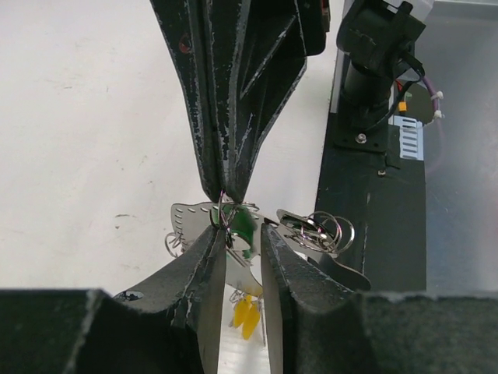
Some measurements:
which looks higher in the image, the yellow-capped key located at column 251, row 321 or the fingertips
In the image, the fingertips appear higher than the yellow-capped key located at column 251, row 321.
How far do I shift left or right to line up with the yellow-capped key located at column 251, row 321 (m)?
0.008 meters to the right, roughly.
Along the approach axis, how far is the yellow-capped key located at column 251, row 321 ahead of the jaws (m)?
About 0.038 meters along the axis.
